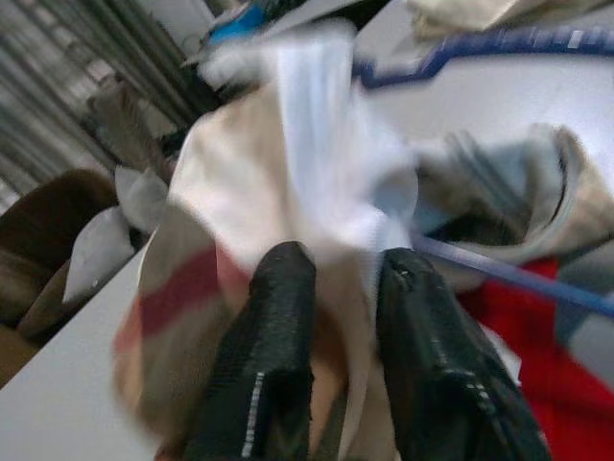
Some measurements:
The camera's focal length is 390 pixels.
For the surface at (501, 23) and the surface at (545, 376), which is farther from the camera? The surface at (501, 23)
Please tell me the depth of the surface at (261, 239) as seen from the camera. 11.1 centimeters
Pick the nearer of the surface at (324, 162) and the surface at (363, 287). The surface at (363, 287)
Give me the depth of the surface at (566, 104). 35.1 centimeters
The surface at (324, 162) and the surface at (501, 23): distance? 51.2 centimeters
Please determine how far apart the surface at (583, 327) and the surface at (261, 239) are. 20.8 centimeters
Guess how far the surface at (583, 327) is from the lens. 22.0 centimeters
